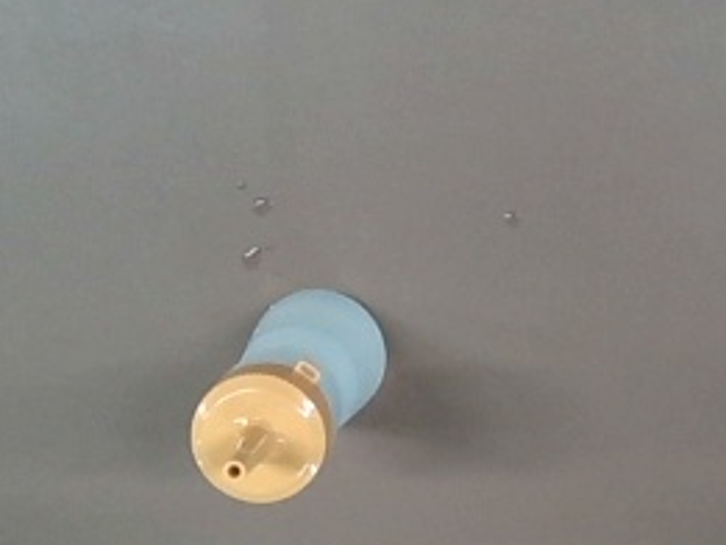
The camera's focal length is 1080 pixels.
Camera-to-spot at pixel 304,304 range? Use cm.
55.9 cm

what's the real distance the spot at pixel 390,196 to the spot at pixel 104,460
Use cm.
21.6 cm

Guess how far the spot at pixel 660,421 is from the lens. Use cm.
56.3 cm

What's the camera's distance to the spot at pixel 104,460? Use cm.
61.2 cm

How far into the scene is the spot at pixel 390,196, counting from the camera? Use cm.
56.7 cm

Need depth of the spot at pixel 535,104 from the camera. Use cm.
54.9 cm

